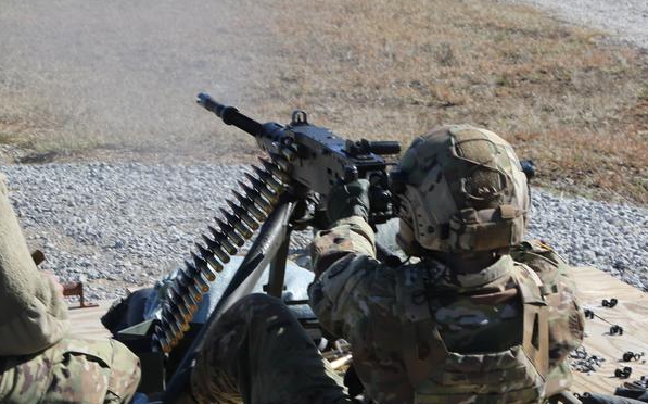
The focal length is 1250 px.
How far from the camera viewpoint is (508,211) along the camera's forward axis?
296cm

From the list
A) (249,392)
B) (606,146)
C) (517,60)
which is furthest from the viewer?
(517,60)

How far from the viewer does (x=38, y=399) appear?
3.29 metres

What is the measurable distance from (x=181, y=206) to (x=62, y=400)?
16.1 ft

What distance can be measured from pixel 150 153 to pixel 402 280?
7.39 metres

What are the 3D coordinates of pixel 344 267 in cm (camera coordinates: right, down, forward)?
(5, 17, 321)

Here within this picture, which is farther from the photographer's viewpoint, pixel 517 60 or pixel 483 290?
pixel 517 60

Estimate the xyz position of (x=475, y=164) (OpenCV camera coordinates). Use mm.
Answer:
(361, -89, 2966)

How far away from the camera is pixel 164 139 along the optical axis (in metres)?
10.8

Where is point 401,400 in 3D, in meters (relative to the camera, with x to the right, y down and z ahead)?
(0.19, 0.49, 3.09)

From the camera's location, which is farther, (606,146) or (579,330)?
(606,146)

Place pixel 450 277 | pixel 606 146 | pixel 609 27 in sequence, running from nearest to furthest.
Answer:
1. pixel 450 277
2. pixel 606 146
3. pixel 609 27

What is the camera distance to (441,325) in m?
3.02

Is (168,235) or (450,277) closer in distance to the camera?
(450,277)

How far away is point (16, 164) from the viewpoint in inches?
380

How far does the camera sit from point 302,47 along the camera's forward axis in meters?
15.7

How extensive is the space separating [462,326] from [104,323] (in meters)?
2.51

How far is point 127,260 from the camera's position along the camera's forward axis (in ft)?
23.6

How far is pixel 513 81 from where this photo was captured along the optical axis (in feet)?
45.2

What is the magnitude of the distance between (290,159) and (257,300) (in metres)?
0.87

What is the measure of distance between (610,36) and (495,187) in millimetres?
14680

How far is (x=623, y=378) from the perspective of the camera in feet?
16.2

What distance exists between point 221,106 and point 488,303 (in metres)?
2.06
